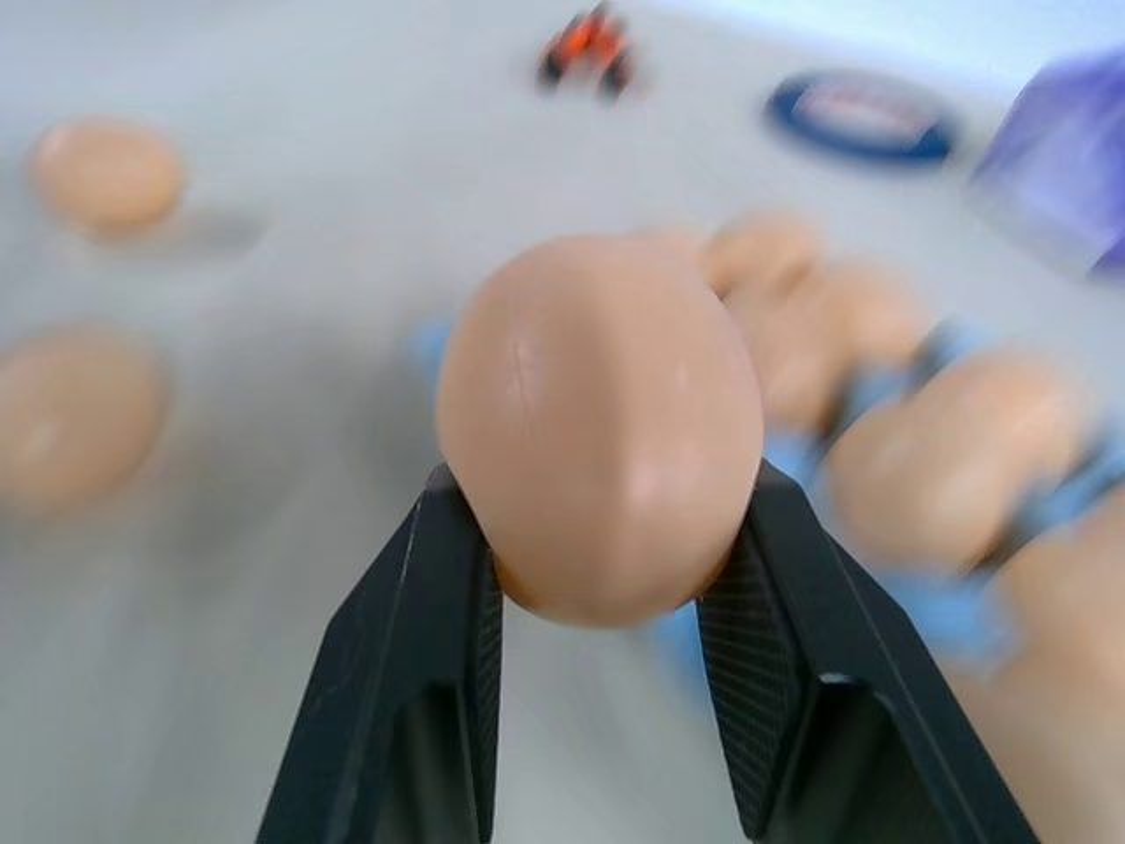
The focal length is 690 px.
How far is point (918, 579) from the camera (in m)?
0.15
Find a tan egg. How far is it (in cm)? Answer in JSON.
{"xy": [600, 408], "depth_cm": 6.6}
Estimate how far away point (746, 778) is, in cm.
7.0
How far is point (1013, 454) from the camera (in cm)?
16.5
